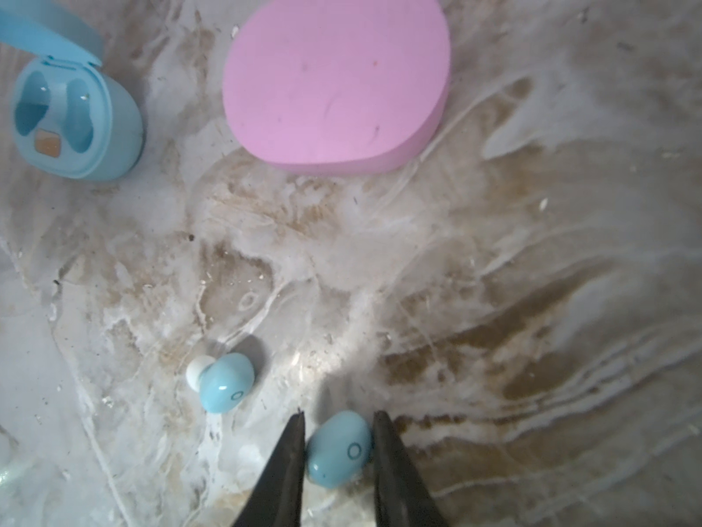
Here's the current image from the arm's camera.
Compared with the pink charging case at <338, 75>, is the pale blue charging case at <77, 123> further right or left in the photo?
Answer:
left
When the pale blue charging case at <77, 123> is the comparison point, does the pink charging case at <338, 75> sit farther from the camera or closer to it?
Answer:
closer
Someone wants to drag the glossy pale-blue earbud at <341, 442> to the pale blue charging case at <77, 123>. Do they drag it right or left in the picture?
Answer:
left
To drag the pink charging case at <338, 75> across to the glossy pale-blue earbud, does it go up or down in the image?
Answer:
down
Which way does the pale blue charging case at <77, 123> have to go in the picture to reach the glossy pale-blue earbud? Up or down?
Answer:
down
